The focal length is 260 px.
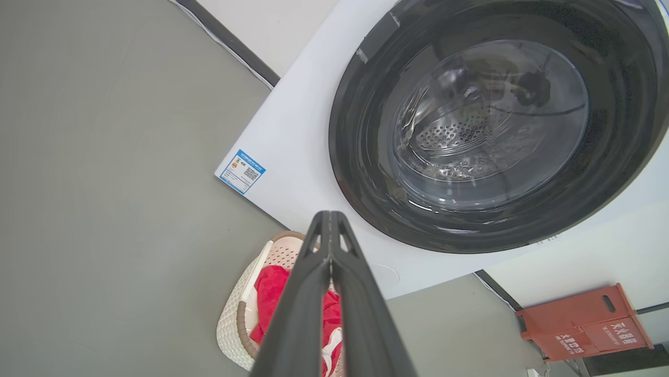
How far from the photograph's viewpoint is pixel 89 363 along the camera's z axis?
326mm

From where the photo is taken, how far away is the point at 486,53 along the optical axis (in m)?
0.384

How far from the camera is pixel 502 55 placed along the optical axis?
15.11 inches

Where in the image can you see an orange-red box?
[585,324]

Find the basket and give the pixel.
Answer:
(232, 319)
